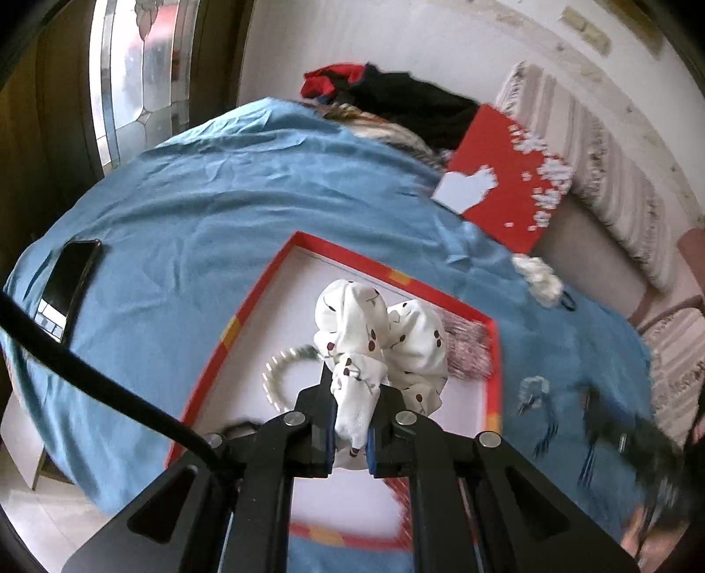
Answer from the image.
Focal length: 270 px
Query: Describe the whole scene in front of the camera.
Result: A black gripper holds a white, dark-spotted piece of bunched fabric above an open red-edged box on a surface covered with a blue cloth. A phone lies to the left, while a red panel with white floral decoration and some small accessories are to the right. Dark and red fabric is piled at the back, near a striped cushioned seat.
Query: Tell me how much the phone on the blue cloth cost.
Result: I can't tell the phone's price from a photo.
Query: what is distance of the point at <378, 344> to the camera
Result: I'd say 10.1 cm.
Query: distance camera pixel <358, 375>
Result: 8.5 cm, roughly.
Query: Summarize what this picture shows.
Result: A robot-style gripper is holding a spotted fabric accessory over a shallow box with a red border on a blue-covered surface.
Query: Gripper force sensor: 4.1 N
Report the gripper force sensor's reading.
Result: The gripper force sensor reads 4.1 N.
